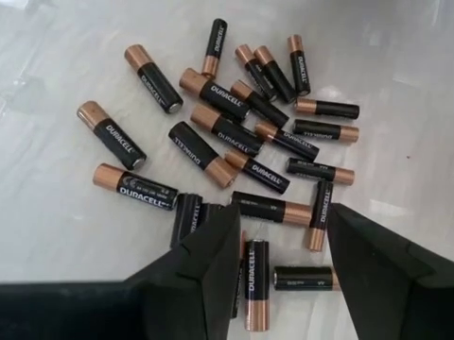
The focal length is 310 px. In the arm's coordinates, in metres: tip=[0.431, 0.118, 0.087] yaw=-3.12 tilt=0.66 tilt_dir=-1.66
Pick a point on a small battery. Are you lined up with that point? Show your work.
Small battery: at (93, 116)
Spot straight below the gripper: (260, 237)
Offset right in the picture: about -0.102 m
Offset up in the picture: about 0.068 m
Picture right, in the arm's axes = (cos(yaw), sin(yaw)) = (cos(-3.12), sin(-3.12)) = (-1.000, -0.022)
Picture up, in the arm's axes = (-sin(yaw), cos(yaw)) = (0.022, -1.000)
Move = offset right * picture right + offset up * picture up = -0.102 * (-1.000, -0.022) + 0.068 * (0.022, -1.000) = (0.103, -0.066) m
Goal = tip + move = (0.431, 0.118) + (0.103, -0.066) = (0.534, 0.052) m
Length of the move = sqrt(0.103^2 + (-0.066)^2) = 0.122 m
Lined up (within 0.02 m)? 0.122 >= 0.02, so no
